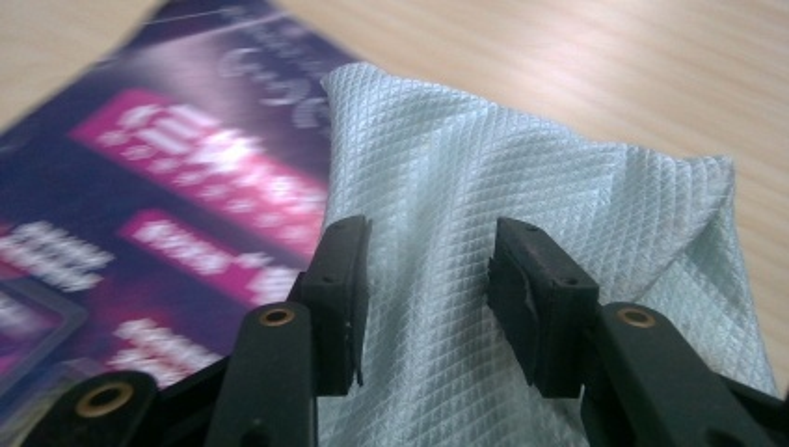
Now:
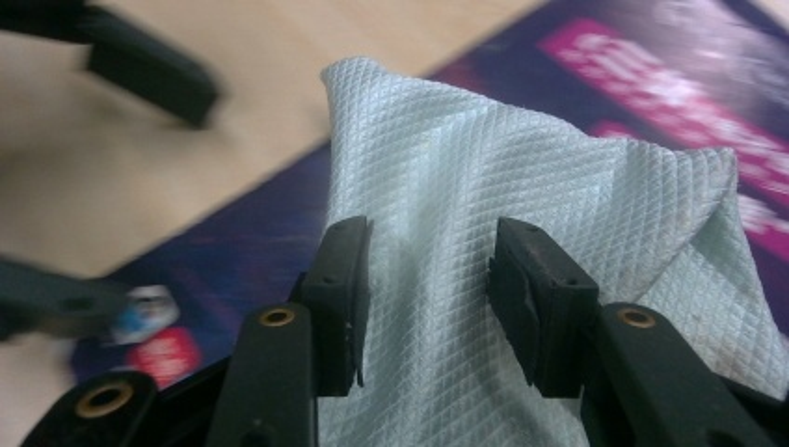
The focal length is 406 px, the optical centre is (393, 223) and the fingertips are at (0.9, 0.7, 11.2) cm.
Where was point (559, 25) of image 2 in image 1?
[100, 103]
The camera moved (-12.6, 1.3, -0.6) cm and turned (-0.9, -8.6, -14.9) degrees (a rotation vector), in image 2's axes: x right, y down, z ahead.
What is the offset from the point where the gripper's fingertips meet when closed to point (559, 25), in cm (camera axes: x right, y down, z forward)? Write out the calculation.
In image 1: (100, 103)
Lens distortion: small
Without the rotation = (100, 103) rotated by (0.9, 8.6, 14.9) degrees = (219, 48)
Shift in x = 219 - 559 = -340 px
Pixels from centre = 219 - 393 = -174 px
Depth = (focal length * move right - pixels from centre * move ahead) / shift = (406 * (-12.6) - (-174) * (-0.6)) / (-340) = (-5115.6 - 104.4) / (-340) = -5220 / (-340) = 15.4 cm
Right of the camera = (x - centre x) * depth / focal length = (559 - 393) * 15.4 / 406 = 6.3 cm
Down from the camera = (y - centre y) * depth / focal length = (25 - 223) * 15.4 / 406 = -7.5 cm
From the fingertips = (right, down, depth) - fingertips = (6.3, -7.5, 15.4) - (0.9, 0.7, 11.2) = (5.4, -8.2, 4.2) cm
Would closing now pinch that exact spot? no
